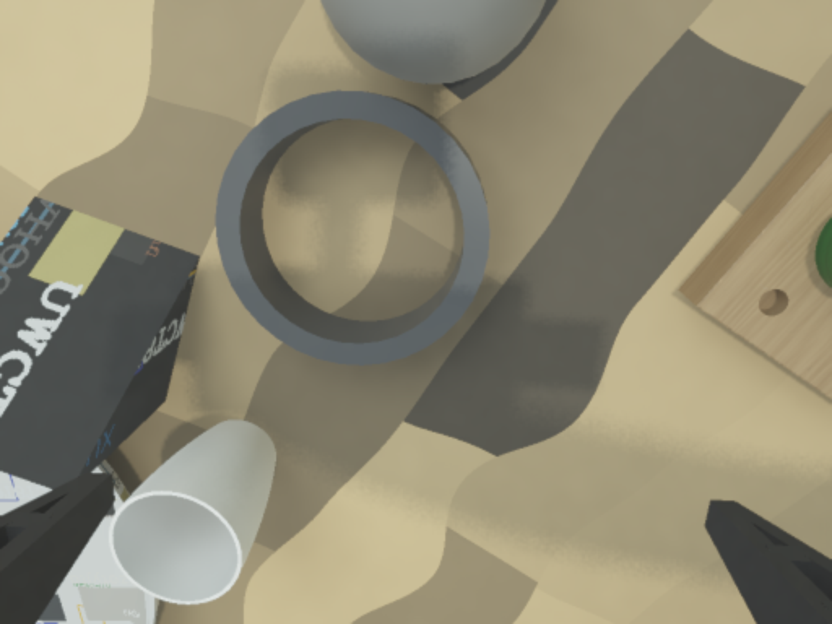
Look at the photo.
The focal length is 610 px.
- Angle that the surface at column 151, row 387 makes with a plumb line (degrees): 0
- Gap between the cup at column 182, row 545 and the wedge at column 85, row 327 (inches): 0.6
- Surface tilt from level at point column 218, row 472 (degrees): 86
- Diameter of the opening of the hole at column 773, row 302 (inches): 0.4
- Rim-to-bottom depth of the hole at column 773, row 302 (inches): 0.3
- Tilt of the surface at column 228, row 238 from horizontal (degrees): 0
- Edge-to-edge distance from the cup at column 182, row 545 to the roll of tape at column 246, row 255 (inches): 1.9
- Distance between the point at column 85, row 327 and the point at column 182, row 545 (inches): 3.5
